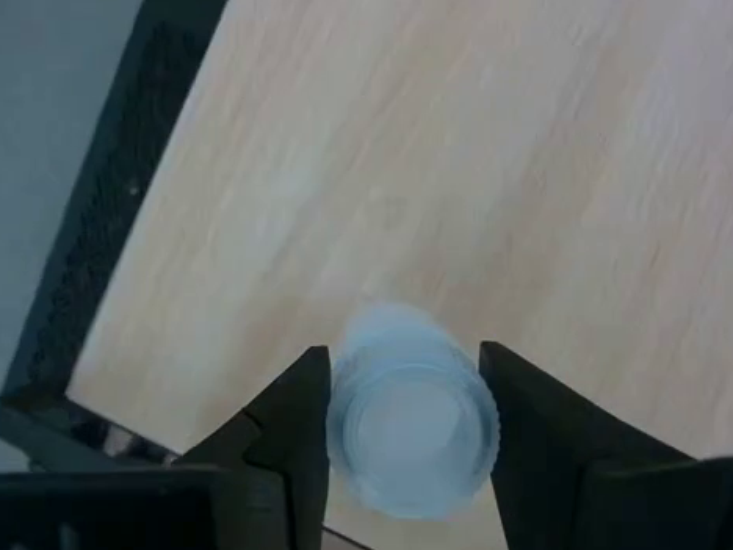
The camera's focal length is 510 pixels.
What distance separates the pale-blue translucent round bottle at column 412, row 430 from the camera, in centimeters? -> 8.6
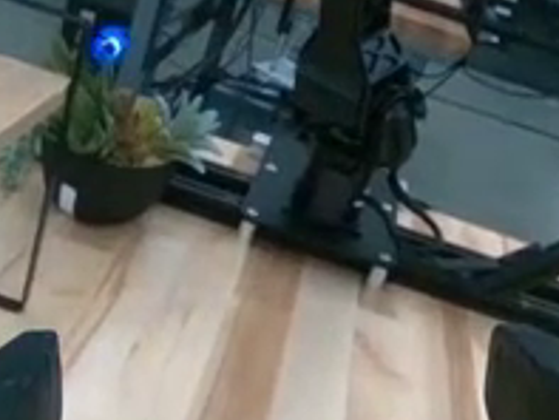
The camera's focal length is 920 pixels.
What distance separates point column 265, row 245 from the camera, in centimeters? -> 72.1
